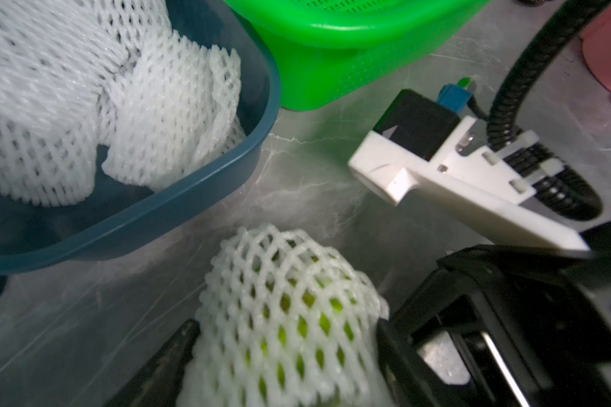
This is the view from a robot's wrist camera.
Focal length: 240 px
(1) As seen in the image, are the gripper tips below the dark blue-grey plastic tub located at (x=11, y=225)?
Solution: yes
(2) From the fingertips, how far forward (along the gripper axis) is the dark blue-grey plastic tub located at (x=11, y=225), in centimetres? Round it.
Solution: 5 cm
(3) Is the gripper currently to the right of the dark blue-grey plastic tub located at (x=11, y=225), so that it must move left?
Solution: yes
